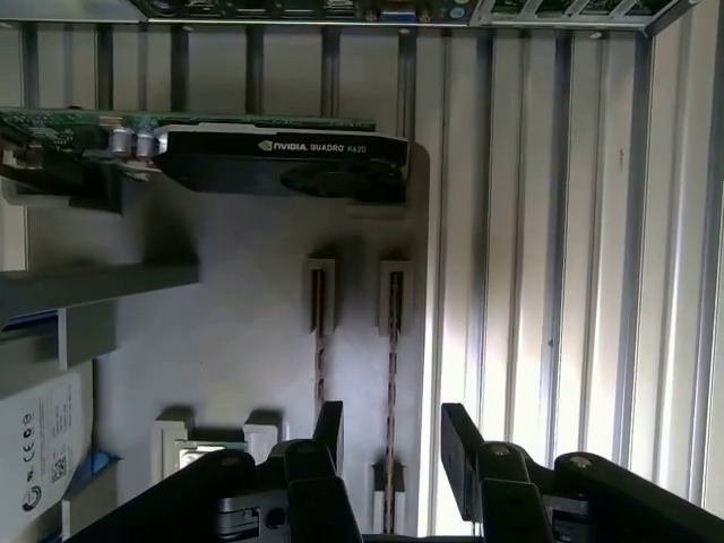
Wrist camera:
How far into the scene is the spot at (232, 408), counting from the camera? 231 millimetres
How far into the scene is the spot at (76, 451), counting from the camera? 217 millimetres
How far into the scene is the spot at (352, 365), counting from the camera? 228 millimetres
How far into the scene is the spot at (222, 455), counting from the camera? 108 millimetres
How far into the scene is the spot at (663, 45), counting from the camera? 221 millimetres
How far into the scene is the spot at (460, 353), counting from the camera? 234 millimetres
